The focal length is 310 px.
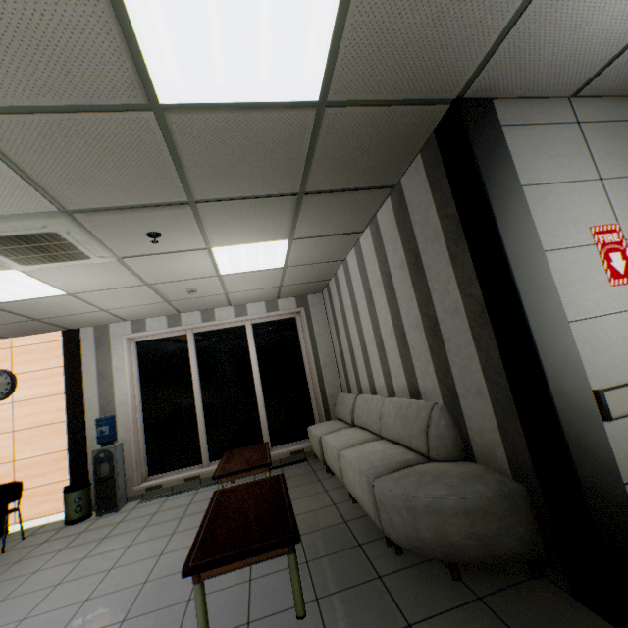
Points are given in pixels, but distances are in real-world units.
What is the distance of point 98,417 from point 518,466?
6.57 m

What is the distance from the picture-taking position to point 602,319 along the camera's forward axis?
6.75 feet

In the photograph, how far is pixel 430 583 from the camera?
2252mm

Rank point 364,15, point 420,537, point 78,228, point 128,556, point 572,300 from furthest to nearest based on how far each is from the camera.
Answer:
point 128,556 → point 78,228 → point 420,537 → point 572,300 → point 364,15

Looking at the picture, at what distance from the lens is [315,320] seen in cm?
690

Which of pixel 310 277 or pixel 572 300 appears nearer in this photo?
pixel 572 300

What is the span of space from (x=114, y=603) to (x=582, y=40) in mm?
5484

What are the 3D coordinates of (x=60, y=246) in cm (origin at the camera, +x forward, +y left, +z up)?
(299, 242, 64)

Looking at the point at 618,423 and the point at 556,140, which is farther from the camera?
the point at 556,140

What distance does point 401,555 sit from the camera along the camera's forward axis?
2623 mm

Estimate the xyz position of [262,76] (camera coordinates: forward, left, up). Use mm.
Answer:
(1771, 291, 1342)

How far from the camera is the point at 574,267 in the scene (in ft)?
6.91

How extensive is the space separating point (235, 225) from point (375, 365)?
8.90ft

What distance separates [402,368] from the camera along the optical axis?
372 centimetres

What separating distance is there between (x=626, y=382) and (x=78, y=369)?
753 centimetres

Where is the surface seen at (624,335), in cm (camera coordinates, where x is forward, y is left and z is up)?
(206, -204, -14)

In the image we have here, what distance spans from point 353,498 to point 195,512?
2356 millimetres

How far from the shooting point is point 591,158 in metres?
2.35

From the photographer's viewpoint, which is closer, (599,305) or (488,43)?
(488,43)

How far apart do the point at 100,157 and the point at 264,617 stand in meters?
3.40

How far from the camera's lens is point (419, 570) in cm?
240

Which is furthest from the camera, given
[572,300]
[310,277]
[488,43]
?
[310,277]

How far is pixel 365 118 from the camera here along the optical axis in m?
2.23
